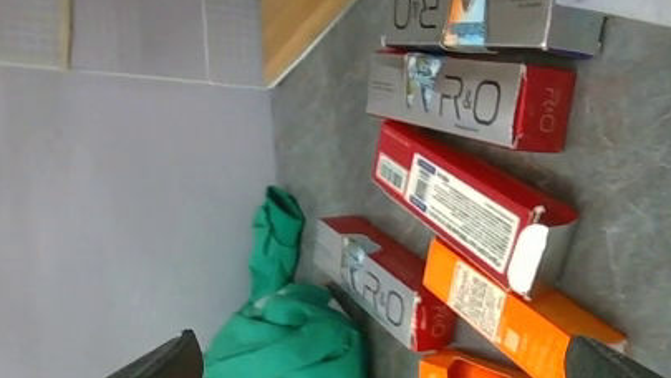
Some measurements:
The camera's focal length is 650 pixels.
Q: For the orange toothpaste carton at (535, 329) to reach the red carton at (506, 226), which vertical direction in the image does it need to move?
A: up
Q: Versus the red carton at (506, 226), is the green cloth at (285, 362) further right or further left in the image?
A: left
Q: Would you say the red carton at (506, 226) is wider than 1.2 inches? Yes or no?
A: yes
Q: Against the orange toothpaste carton at (535, 329) as a reference, what is the depth of the green cloth at (285, 362) relative to the camera? Answer farther or closer.
A: farther
Q: Which direction, right or left, would a robot push the orange toothpaste carton at (535, 329) to get it to the green cloth at (285, 362)?
A: left
Q: What depth direction, closer to the camera or farther from it, takes the red carton at (506, 226) to the green cloth at (285, 362)?
A: farther
Q: Against the green cloth at (285, 362), is the red carton at (506, 226) down or up in the picture?
A: up
